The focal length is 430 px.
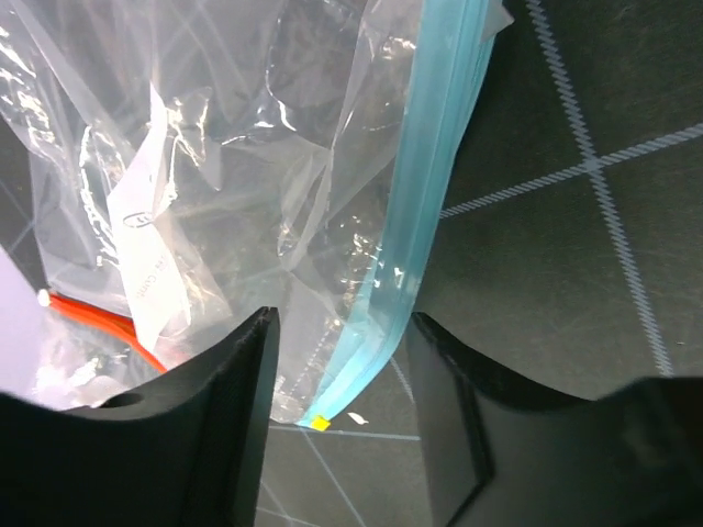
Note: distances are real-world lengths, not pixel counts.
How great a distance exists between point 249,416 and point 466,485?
4.9cm

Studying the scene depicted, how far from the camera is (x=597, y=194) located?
0.12 metres

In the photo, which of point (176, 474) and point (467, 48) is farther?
point (467, 48)

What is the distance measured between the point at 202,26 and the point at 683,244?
0.591 feet

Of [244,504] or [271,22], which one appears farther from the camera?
[271,22]

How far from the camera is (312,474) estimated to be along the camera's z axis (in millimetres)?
309

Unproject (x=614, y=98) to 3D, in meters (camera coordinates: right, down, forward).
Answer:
(0.066, -0.042, 0.107)

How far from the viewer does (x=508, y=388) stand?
0.256 ft

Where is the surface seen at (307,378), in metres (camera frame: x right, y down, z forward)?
(-0.026, 0.064, 0.245)

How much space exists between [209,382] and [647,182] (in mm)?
118

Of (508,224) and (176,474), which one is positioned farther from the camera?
(508,224)

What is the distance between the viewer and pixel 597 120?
0.365ft

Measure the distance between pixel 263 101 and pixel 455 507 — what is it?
5.99 inches

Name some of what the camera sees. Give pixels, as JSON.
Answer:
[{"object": "white label", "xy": [148, 258]}]

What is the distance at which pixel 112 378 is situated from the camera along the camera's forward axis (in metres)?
0.34

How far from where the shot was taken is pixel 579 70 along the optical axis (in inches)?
4.26

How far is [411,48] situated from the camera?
130 mm

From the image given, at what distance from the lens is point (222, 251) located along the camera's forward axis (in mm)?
234
